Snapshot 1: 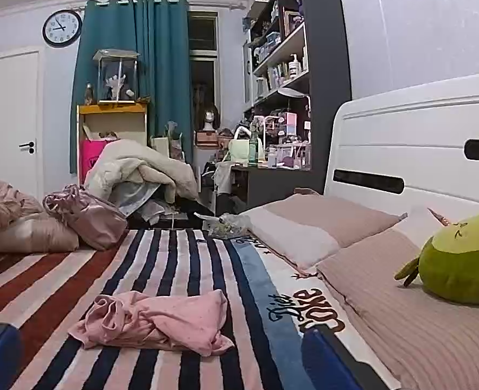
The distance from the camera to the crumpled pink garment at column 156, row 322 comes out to 533 mm.
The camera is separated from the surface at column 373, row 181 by 1276 mm.
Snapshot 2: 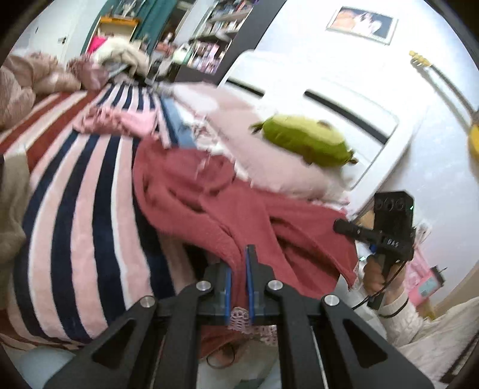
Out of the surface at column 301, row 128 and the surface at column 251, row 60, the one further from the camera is the surface at column 251, row 60.
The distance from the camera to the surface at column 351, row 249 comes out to 210 mm.
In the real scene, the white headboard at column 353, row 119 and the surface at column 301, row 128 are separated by 350 mm, point to point.
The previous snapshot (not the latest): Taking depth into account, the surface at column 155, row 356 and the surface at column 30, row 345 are 225 mm apart.
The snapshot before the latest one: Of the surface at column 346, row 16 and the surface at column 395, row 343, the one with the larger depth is the surface at column 346, row 16.
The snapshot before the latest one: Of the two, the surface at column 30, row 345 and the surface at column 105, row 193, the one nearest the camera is the surface at column 30, row 345.
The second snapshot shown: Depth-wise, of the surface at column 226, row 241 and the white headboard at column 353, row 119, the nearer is the surface at column 226, row 241.
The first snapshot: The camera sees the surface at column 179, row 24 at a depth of 2885 mm.
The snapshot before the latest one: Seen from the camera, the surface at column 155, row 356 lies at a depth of 497 mm.
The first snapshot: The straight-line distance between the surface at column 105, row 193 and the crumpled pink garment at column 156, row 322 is 1405 mm.
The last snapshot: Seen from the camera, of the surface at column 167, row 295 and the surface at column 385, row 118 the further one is the surface at column 385, row 118.
